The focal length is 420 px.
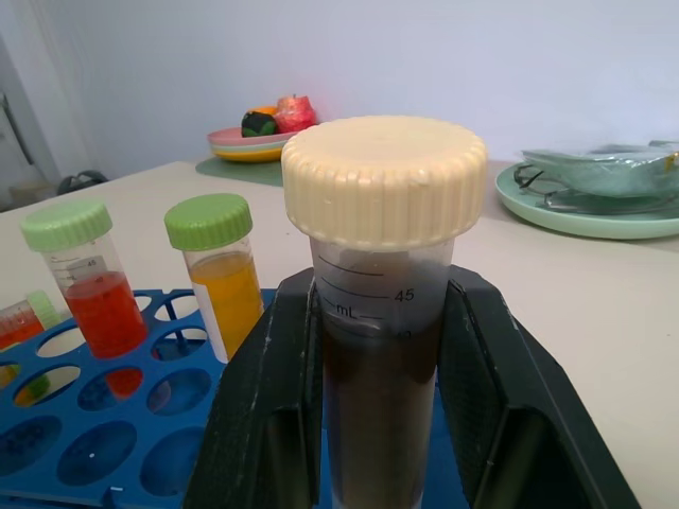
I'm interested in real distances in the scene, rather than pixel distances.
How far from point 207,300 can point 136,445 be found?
2.33 inches

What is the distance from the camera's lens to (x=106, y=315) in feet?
0.640

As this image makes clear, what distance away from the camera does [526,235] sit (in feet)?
1.204

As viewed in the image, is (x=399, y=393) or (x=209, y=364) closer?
(x=399, y=393)

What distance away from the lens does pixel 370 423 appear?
0.085 m

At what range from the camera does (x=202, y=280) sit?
17.0 cm

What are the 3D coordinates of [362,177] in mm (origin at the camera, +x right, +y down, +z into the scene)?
(4, -11, 61)

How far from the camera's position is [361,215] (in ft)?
0.205

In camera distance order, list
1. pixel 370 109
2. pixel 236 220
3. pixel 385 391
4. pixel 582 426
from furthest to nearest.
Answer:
pixel 370 109 > pixel 236 220 > pixel 385 391 > pixel 582 426

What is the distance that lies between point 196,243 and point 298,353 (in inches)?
4.14

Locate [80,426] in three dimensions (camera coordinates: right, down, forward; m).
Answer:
(-0.101, 0.069, 0.165)

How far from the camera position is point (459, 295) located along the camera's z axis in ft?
0.254

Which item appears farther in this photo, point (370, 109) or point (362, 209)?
point (370, 109)

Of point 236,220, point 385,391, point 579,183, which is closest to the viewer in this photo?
point 385,391

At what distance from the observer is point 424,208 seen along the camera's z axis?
62 mm

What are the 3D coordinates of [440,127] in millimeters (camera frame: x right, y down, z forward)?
(20, -24, 80)

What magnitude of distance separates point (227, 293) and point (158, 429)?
5.8 centimetres

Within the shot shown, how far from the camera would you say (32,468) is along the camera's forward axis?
0.148m

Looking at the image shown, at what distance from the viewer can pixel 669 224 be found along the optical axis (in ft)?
1.040

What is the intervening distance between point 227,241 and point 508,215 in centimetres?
32.5

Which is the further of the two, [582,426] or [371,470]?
[371,470]
